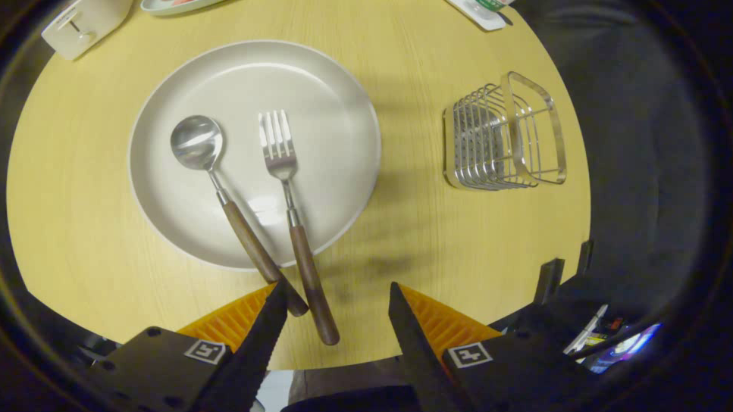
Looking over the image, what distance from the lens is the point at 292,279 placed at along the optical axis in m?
0.187

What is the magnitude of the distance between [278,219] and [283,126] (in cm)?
8.5

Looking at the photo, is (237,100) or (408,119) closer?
(237,100)

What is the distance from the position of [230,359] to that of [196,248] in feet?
0.374

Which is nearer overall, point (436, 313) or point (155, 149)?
point (436, 313)

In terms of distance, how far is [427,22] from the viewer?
0.254 m

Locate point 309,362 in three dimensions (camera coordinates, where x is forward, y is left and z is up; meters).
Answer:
(0.188, 0.051, -0.173)

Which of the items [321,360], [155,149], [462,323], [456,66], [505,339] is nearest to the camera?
[505,339]

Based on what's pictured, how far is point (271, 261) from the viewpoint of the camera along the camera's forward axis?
155mm

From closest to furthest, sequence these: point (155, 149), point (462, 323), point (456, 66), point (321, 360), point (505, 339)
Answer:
point (505, 339) < point (462, 323) < point (155, 149) < point (321, 360) < point (456, 66)

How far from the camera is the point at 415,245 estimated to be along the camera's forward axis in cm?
22.0

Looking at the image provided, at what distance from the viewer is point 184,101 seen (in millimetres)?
150

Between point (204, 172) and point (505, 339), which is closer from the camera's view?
point (505, 339)

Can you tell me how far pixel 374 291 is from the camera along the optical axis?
208 mm

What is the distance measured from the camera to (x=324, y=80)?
0.608 feet

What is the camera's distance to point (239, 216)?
0.157 m

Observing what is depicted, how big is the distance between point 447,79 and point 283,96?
191 millimetres

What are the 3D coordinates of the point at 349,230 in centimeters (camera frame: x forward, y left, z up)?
(20.2, 1.4, -2.3)

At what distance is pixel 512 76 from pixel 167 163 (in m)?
0.302

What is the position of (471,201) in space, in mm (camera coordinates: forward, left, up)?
(243, -109, 5)

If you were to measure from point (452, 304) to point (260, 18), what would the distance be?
0.421m

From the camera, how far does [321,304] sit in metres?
0.154

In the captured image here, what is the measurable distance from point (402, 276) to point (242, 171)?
17.1 centimetres
